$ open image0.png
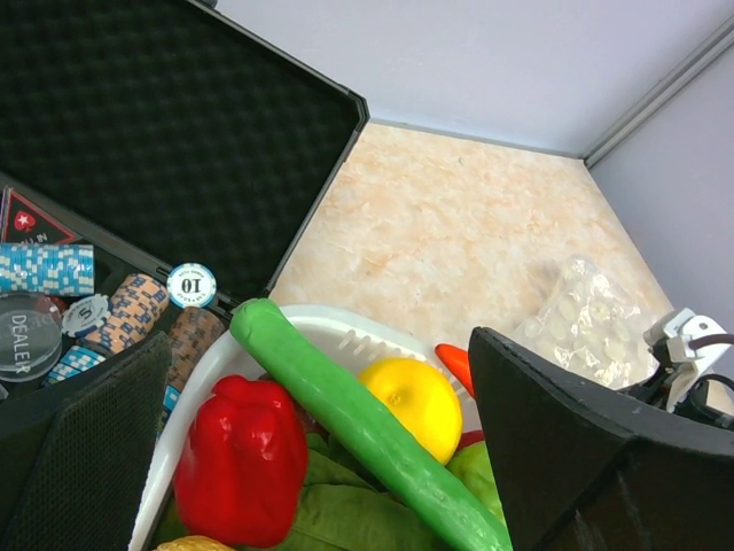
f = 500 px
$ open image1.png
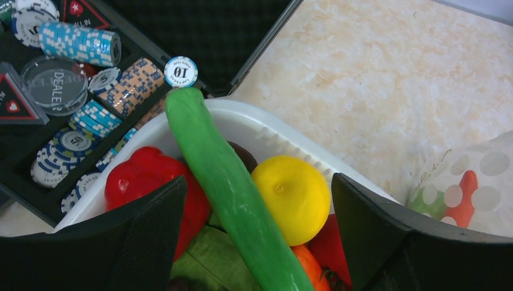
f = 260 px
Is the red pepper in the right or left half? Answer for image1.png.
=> left
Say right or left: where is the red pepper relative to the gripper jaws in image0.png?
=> left
